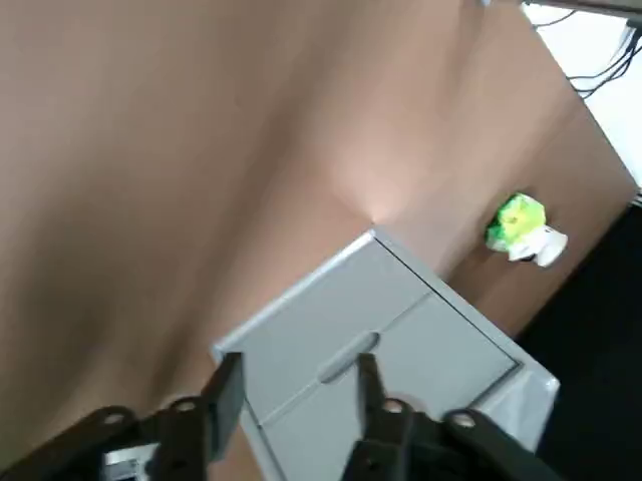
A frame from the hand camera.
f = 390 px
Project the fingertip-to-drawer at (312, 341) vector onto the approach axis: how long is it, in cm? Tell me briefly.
About 39.4 centimetres, forward only.
